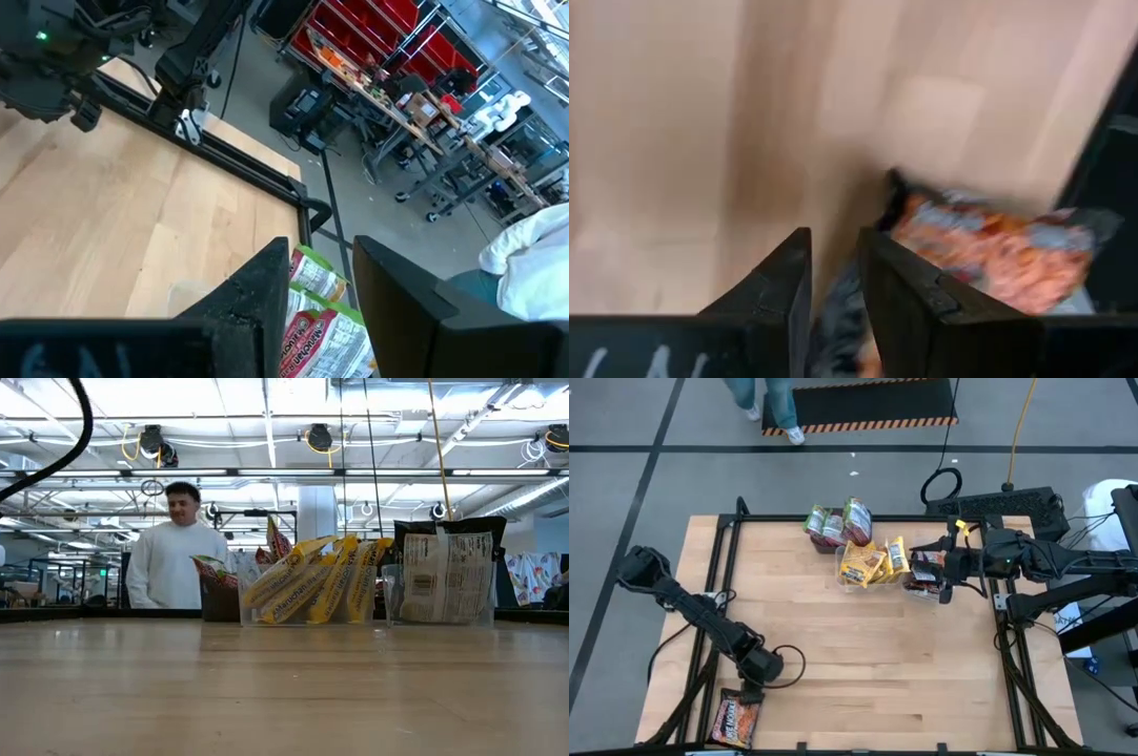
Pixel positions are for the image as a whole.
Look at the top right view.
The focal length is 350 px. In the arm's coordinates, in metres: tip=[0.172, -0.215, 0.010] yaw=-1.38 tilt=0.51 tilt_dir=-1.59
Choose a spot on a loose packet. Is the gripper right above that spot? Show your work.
Loose packet: pixel (1000, 254)
Spot straight below the gripper: (819, 229)
Gap right in the image: about 0.064 m
Gap up in the image: about -0.016 m
Image right, in the arm's axes = (cos(yaw), sin(yaw)) = (cos(-1.38), sin(-1.38)) = (0.190, -0.982)
Image up, in the arm's axes = (-sin(yaw), cos(yaw)) = (0.982, 0.190)
Move = gap right * image right + gap up * image up = 0.064 * (0.190, -0.982) + (-0.016) * (0.982, 0.190) = (-0.004, -0.066) m
Goal = tip + move = (0.172, -0.215) + (-0.004, -0.066) = (0.168, -0.281) m
Length of the move = sqrt((-0.004)^2 + (-0.066)^2) = 0.066 m
Lined up (within 0.02 m)? 0.066 >= 0.02, so no
